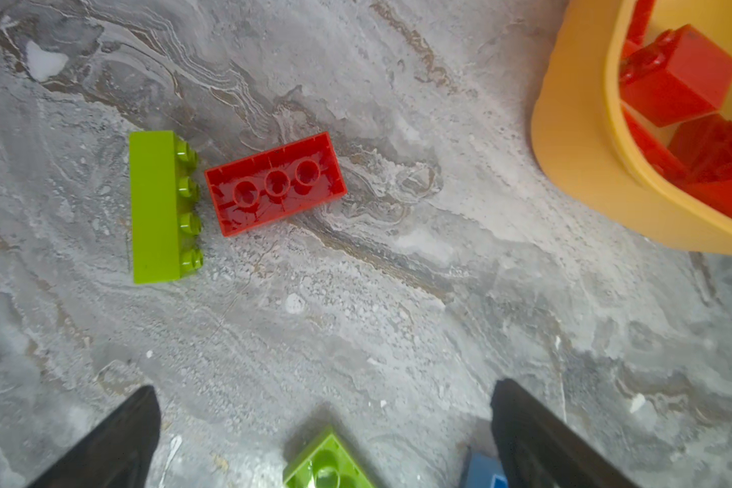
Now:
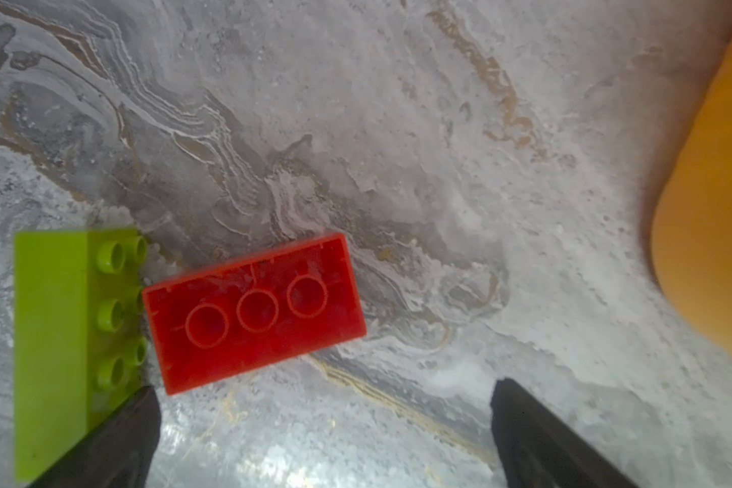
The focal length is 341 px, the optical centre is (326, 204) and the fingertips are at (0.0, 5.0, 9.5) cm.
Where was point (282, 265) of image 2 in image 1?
[290, 152]
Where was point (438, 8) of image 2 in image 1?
[377, 1]
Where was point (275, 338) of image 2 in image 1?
[289, 200]
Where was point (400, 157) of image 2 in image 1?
[361, 96]
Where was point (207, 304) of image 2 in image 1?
[244, 179]
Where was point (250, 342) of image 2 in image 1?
[273, 204]
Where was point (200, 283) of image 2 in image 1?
[240, 165]
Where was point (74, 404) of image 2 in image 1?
[171, 239]
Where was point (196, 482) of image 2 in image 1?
[239, 322]
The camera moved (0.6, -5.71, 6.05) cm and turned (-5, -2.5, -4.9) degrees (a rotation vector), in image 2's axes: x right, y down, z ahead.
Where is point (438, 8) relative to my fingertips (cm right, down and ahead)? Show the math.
In image 1: (377, 1)
Lens distortion: small, but non-square pixels can throw off triangulation
Estimated depth: about 13.4 cm
Right of the camera: about 4.4 cm
Down from the camera: about -7.2 cm
From the fingertips = (right, down, depth) - fingertips = (4.4, -7.2, 13.4) - (0.0, 5.0, 9.5) = (4.4, -12.2, 3.9) cm
Between the fingers? no
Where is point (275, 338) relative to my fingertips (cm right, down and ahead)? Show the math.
In image 1: (289, 200)
Lens distortion: small
With the camera's turn undone = (289, 200) rotated by (5, 2.5, 4.9) degrees = (306, 168)
Parallax in y = 168 - 338 = -170 px
Pixels from centre = 168 - 204 = -36 px
Depth = (focal length * move down - pixels from centre * move ahead) / parallax = (341 * (-5.71) - (-36) * 6.05) / (-170) = (-1947.11 - (-217.8)) / (-170) = -1729.31 / (-170) = 10.2 cm
Right of the camera: about -1.5 cm
Down from the camera: about 3.8 cm
From the fingertips = (right, down, depth) - fingertips = (-1.5, 3.8, 10.2) - (0.0, 5.0, 9.5) = (-1.5, -1.2, 0.7) cm
Between the fingers? maybe
